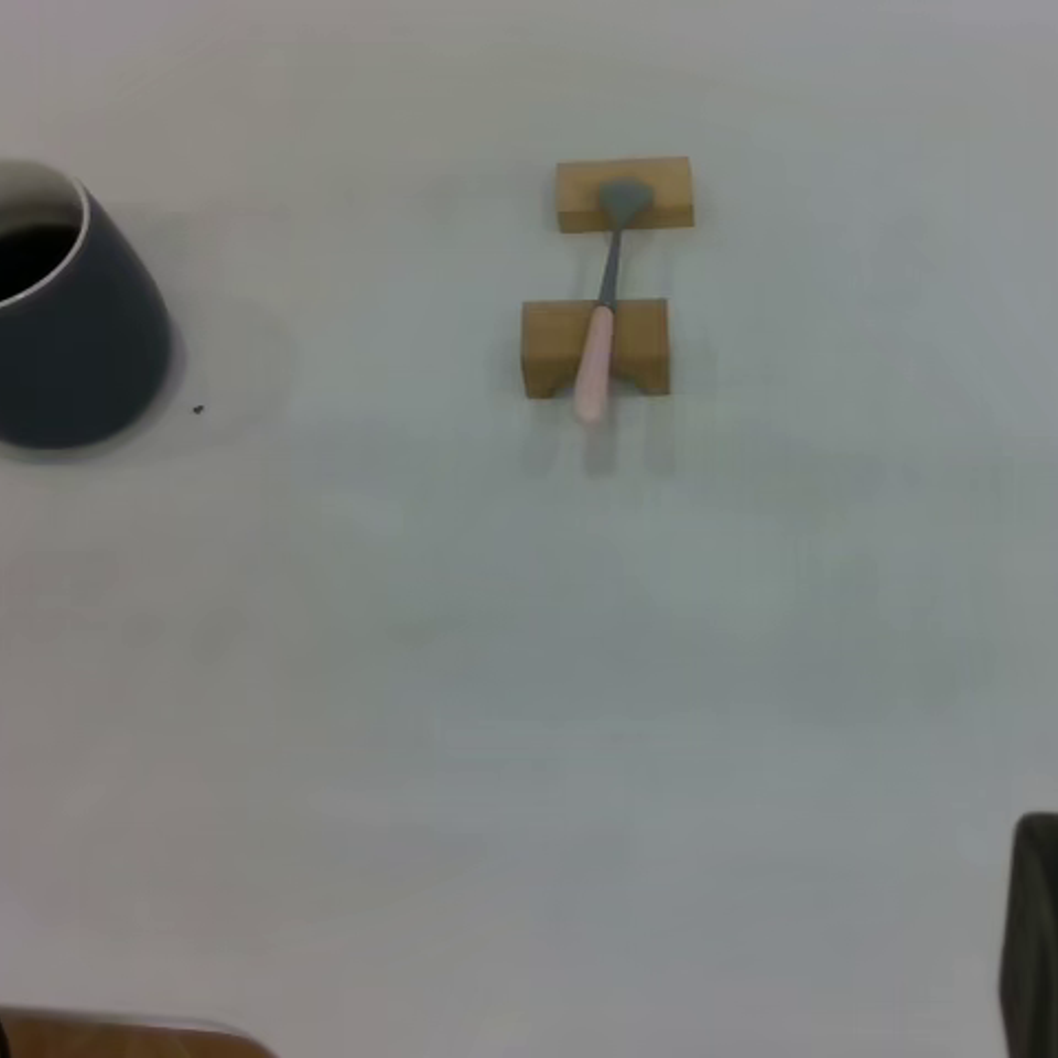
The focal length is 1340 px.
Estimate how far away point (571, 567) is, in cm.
51.9
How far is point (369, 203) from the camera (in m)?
0.603
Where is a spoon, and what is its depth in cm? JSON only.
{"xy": [600, 333], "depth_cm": 52.9}
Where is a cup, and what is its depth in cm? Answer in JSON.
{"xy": [56, 318], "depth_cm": 49.2}
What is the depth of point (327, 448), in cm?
54.4
